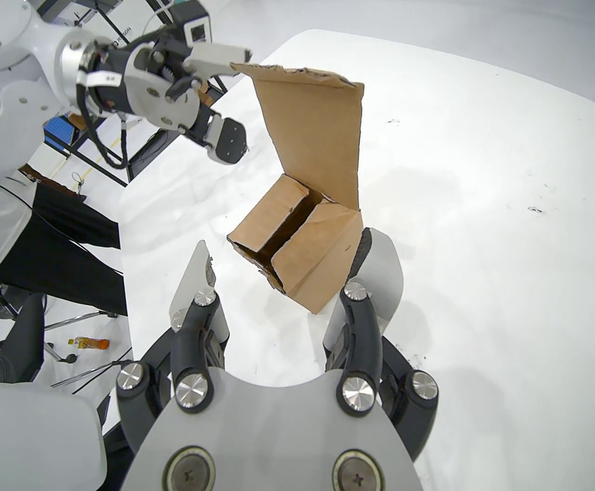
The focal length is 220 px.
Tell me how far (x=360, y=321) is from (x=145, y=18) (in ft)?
15.889

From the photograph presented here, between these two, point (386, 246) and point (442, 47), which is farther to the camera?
point (442, 47)

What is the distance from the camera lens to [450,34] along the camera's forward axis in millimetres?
1126

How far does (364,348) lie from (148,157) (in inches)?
61.38

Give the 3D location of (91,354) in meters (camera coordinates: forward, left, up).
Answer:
(1.402, 1.196, -0.702)

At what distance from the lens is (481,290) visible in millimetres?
164

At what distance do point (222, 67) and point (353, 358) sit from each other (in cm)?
21.2

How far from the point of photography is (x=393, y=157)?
24.5 centimetres

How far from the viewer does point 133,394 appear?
0.226 feet

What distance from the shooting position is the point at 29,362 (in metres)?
0.851

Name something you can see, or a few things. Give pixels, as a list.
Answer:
- carton (306, 266)

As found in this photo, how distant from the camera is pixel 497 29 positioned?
100.1cm

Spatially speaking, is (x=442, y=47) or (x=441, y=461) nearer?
(x=441, y=461)

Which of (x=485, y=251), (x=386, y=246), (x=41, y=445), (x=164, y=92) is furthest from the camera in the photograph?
(x=41, y=445)

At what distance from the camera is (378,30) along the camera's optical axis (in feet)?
4.601

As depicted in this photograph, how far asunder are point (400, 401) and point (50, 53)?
335mm

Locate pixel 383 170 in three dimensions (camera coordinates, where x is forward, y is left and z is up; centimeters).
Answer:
(24.4, -11.3, 8.1)

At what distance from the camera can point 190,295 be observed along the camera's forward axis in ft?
0.307
